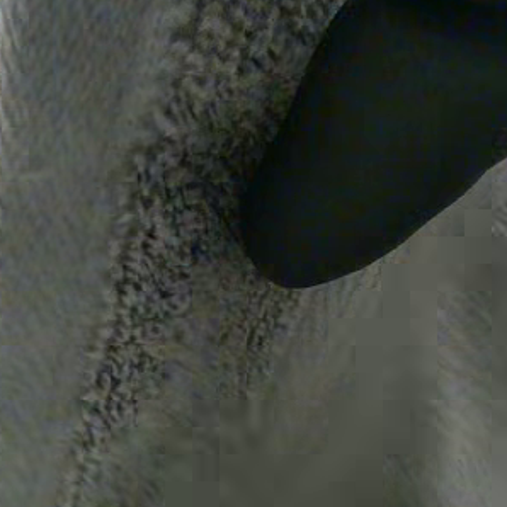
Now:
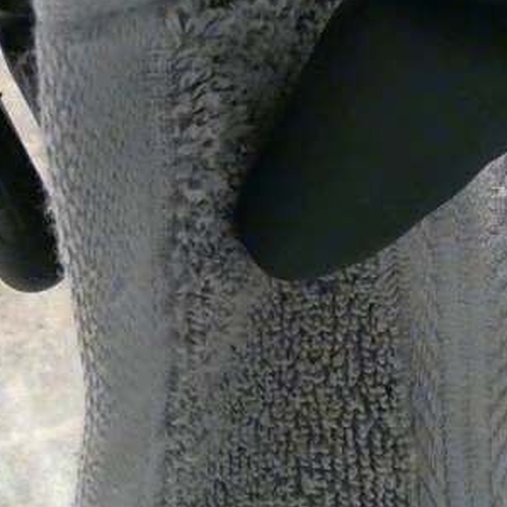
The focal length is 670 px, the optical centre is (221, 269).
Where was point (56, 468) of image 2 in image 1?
out of view
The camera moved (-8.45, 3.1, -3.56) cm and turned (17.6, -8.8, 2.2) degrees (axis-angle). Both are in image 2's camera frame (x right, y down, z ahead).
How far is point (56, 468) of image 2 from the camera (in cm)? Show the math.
Same point in image 1: out of view, so can't triangulate
Estimated depth: about 65.7 cm
